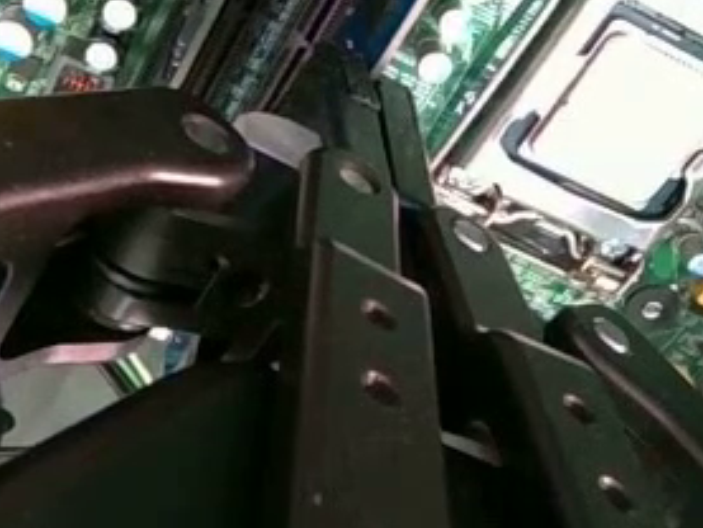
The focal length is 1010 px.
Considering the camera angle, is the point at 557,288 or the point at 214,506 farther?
the point at 557,288

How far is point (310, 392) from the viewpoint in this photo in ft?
0.27

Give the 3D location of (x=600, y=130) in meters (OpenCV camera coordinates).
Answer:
(0.047, -0.026, 0.195)

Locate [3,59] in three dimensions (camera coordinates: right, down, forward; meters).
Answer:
(-0.066, -0.039, 0.185)

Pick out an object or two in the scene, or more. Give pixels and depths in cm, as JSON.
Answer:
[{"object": "CPU socket", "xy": [640, 112], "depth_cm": 19.3}]

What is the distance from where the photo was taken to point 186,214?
10.9 cm

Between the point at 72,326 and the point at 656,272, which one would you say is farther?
the point at 656,272

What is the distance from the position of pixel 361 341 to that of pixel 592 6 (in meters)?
0.11

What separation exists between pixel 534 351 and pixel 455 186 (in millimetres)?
101

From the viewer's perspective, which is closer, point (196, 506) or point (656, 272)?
point (196, 506)

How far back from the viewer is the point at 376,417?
0.08m

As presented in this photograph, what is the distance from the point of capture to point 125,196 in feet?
0.34

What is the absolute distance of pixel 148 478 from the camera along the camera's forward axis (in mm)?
76

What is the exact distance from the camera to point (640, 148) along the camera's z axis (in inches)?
7.79

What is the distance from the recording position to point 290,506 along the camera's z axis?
0.07 m

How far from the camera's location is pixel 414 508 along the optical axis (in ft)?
0.25

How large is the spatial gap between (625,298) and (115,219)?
0.15 metres

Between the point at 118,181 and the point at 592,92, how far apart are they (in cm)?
11.5
